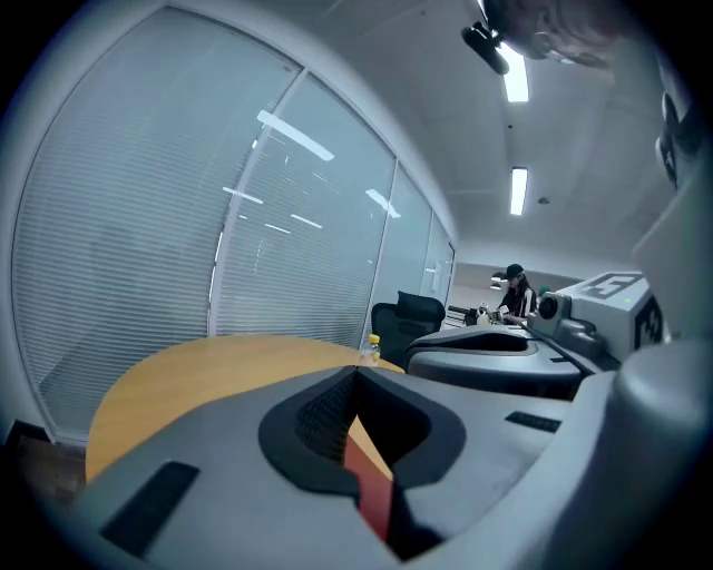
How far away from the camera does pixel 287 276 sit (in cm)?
87.3

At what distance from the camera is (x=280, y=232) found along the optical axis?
2.617ft

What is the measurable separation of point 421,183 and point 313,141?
1567 millimetres

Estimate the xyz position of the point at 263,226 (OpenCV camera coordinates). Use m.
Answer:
(-0.441, -0.284, 0.731)

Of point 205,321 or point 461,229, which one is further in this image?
point 461,229

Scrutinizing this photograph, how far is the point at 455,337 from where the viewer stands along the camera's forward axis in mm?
115

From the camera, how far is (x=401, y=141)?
57.17 inches

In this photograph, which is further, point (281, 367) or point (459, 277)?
point (459, 277)

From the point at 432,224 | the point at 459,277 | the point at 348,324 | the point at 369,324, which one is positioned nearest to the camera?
the point at 348,324

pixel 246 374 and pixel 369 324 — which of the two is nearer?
pixel 246 374

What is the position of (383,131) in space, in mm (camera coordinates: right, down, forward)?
(261, -1408, 1219)

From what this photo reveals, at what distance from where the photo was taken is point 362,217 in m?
1.216

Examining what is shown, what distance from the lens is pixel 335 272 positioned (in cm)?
111.3

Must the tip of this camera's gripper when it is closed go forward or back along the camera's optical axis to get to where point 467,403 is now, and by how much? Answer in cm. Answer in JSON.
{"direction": "back", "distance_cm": 6.0}

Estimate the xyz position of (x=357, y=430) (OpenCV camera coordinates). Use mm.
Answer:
(4, 350, 333)

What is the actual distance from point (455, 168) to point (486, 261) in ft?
6.874

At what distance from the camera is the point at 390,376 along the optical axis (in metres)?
0.091

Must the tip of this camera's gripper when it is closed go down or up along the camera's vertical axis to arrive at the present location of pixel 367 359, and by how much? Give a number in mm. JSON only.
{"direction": "down", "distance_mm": 213}

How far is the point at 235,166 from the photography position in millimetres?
563

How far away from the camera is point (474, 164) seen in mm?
2132

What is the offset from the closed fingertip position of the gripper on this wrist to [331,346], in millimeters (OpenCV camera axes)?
(-131, 264, 726)

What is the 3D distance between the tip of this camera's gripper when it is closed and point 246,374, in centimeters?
53.3

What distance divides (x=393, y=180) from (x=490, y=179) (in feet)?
7.851

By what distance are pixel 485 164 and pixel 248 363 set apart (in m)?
3.741

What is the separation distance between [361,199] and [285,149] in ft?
2.067

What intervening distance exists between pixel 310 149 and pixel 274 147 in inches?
8.78

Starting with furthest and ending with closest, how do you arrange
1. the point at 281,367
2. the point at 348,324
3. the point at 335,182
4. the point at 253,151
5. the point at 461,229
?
1. the point at 461,229
2. the point at 348,324
3. the point at 335,182
4. the point at 253,151
5. the point at 281,367
